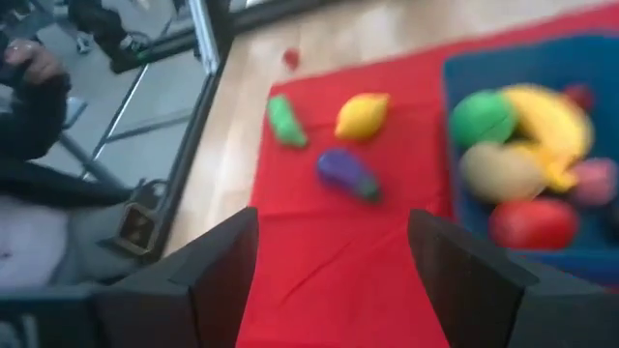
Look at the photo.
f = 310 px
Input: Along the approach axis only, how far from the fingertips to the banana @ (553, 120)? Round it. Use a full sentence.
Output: Ignoring sideways offset, the banana @ (553, 120) is ahead of the fingertips along the tool axis by 15 cm.
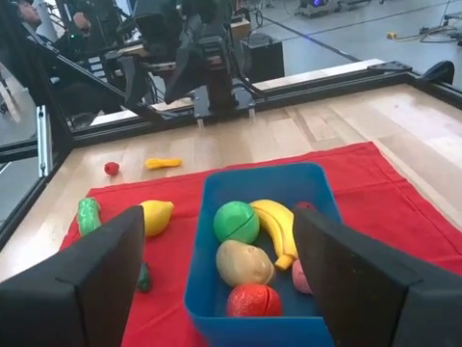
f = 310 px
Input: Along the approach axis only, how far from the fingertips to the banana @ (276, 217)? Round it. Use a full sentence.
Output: Ignoring sideways offset, the banana @ (276, 217) is ahead of the fingertips along the tool axis by 19 cm.
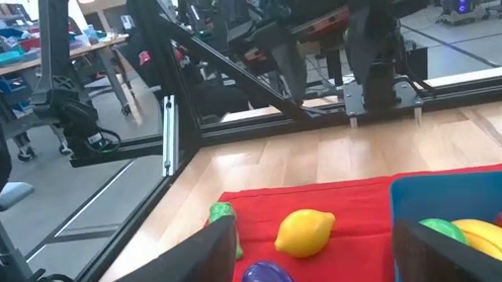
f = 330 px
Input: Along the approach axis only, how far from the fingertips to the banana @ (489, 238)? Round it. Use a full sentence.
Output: Ignoring sideways offset, the banana @ (489, 238) is ahead of the fingertips along the tool axis by 11 cm.
